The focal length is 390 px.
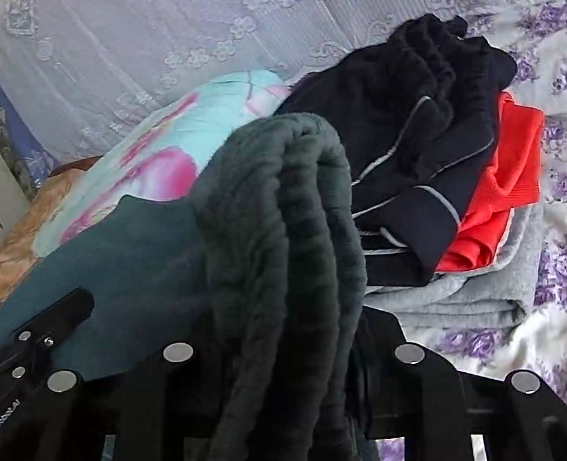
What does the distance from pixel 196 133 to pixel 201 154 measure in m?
0.040

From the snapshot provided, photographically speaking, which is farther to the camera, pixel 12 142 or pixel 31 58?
pixel 12 142

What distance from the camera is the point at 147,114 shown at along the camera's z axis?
81.2 centimetres

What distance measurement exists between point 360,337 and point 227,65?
0.646 metres

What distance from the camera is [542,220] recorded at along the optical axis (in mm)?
251

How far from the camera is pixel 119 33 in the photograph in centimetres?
66.8

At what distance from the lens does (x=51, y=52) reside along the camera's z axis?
30.33 inches

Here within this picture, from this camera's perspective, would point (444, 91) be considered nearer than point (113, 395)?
No

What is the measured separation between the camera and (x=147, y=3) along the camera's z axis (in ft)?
1.957

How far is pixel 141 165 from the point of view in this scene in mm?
500

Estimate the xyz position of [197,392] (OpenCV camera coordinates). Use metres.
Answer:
(-0.018, 0.035, 0.077)

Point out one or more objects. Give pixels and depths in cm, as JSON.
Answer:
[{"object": "orange garment", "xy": [506, 182], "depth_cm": 20.6}]

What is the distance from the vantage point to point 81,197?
0.591 metres

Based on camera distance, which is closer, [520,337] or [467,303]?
[520,337]

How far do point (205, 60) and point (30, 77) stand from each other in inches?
24.58

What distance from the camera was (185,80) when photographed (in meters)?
0.700

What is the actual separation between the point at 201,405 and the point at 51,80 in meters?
1.059

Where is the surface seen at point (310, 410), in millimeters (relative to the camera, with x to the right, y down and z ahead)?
(5, 37, 74)
